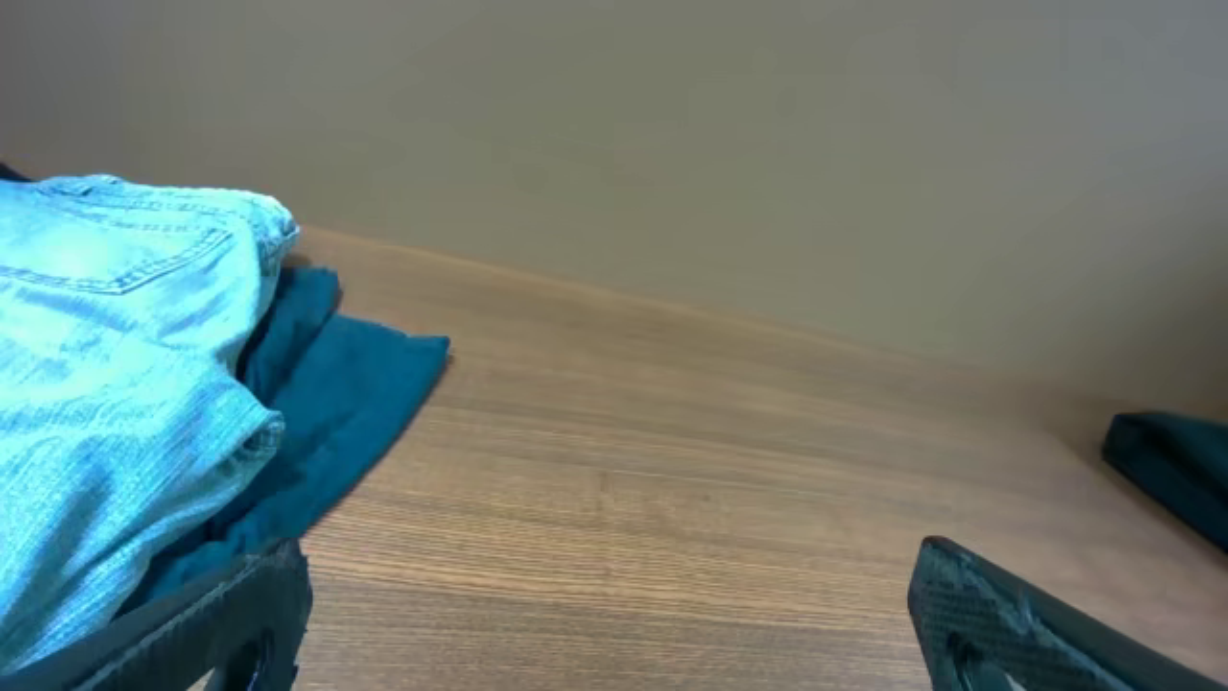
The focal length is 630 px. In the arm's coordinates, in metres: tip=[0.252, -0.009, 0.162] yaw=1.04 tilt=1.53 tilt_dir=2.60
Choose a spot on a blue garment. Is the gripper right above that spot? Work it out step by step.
Blue garment: at (139, 265)
Going straight down, the gripper lands: below the image
Gap right in the image ≈ -0.235 m
Gap up in the image ≈ 0.248 m
Image right, in the arm's axes = (cos(yaw), sin(yaw)) = (cos(1.04), sin(1.04)) = (0.506, 0.862)
Image up, in the arm's axes = (-sin(yaw), cos(yaw)) = (-0.862, 0.506)
Move = gap right × image right + gap up × image up = -0.235 × (0.506, 0.862) + 0.248 × (-0.862, 0.506) = (-0.333, -0.077) m
New position = tip + move = (0.252, -0.009) + (-0.333, -0.077) = (-0.081, -0.086) m
Length of the move = √((-0.333)² + (-0.077)²) = 0.342 m
Lined up (within 0.02 m)? 0.342 ≥ 0.02, so no
